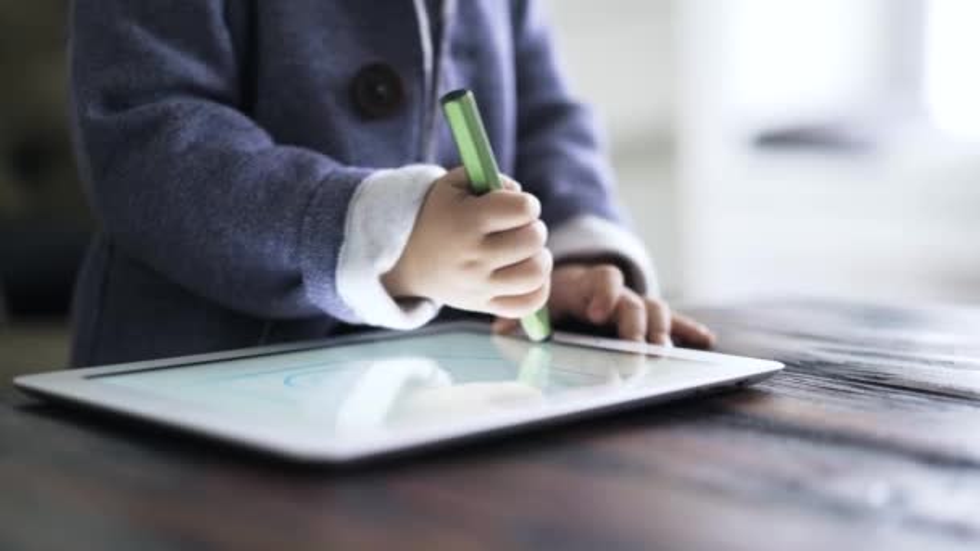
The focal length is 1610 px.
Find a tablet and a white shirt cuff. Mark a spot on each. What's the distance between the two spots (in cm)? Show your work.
Tablet: at (395, 387), depth ≈ 57.5 cm
White shirt cuff: at (382, 245), depth ≈ 63.2 cm
Difference in the image plane ≈ 5.2 cm
Depth difference = 63.2 − 57.5 = 5.7 cm
Straight-line distance = √(difference in the image plane² + depth difference²) = √(5.2² + 5.7²) = 7.7 cm
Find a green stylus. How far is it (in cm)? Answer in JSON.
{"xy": [484, 174], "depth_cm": 61.2}
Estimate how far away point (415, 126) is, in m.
0.841
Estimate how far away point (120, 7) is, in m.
0.748
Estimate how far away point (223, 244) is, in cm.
70.3
